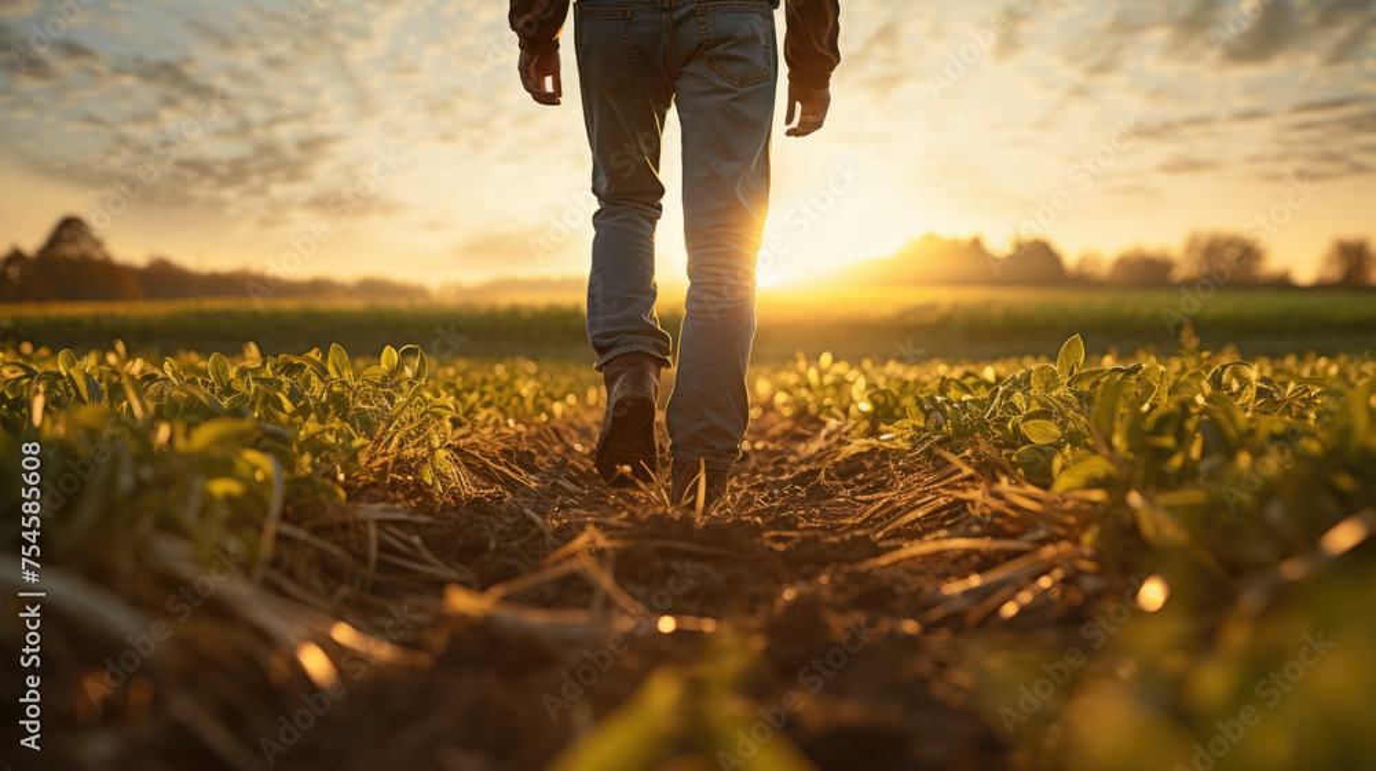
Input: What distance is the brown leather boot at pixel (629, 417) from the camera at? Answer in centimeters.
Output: 147.2 centimeters.
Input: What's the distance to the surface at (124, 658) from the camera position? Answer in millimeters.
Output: 657 millimeters.
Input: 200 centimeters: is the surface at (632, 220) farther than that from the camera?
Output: Nope.
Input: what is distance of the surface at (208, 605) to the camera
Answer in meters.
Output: 0.713 meters.
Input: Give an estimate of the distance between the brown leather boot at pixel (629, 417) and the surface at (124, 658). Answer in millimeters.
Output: 894 millimeters.
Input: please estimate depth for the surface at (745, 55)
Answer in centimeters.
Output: 145.6 centimeters.
